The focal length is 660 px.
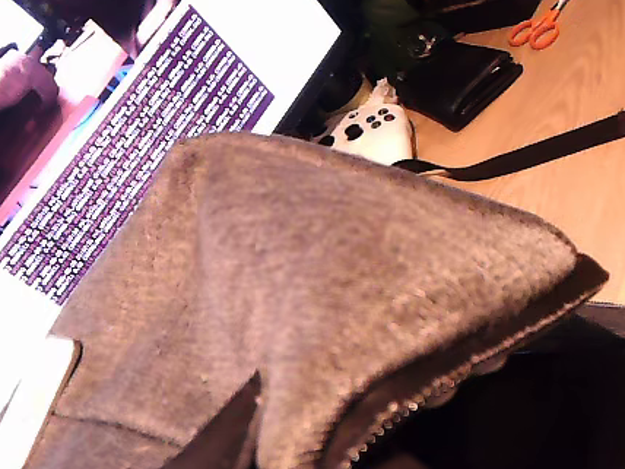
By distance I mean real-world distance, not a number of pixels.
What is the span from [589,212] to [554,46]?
0.219 meters

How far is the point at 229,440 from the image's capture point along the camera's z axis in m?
0.098

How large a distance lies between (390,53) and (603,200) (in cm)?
31.7

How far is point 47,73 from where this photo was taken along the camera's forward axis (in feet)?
1.673

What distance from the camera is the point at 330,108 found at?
2.512 feet

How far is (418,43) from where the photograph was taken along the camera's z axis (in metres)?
0.746

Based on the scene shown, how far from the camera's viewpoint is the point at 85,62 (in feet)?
1.729

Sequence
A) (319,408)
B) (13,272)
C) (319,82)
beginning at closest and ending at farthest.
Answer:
(319,408)
(13,272)
(319,82)

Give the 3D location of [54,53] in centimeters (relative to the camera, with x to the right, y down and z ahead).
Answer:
(-20.3, -14.3, 51.2)

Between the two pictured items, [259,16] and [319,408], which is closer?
[319,408]

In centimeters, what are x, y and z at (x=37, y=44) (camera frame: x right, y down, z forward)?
(-21.3, -14.7, 50.3)

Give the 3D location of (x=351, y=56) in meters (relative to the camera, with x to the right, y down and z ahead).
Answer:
(0.044, -0.203, 0.763)

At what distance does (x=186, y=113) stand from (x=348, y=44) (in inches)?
7.91

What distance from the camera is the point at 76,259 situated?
0.540m

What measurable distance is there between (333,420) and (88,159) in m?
0.493

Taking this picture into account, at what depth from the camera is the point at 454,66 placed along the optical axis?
27.81 inches

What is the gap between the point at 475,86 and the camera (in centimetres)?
67.3

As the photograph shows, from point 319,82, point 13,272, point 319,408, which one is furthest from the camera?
point 319,82

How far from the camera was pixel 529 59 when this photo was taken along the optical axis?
27.03 inches

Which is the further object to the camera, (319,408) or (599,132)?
(599,132)

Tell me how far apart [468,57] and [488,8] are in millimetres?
68

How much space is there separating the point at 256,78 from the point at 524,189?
0.263 meters

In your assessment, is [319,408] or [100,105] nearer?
[319,408]
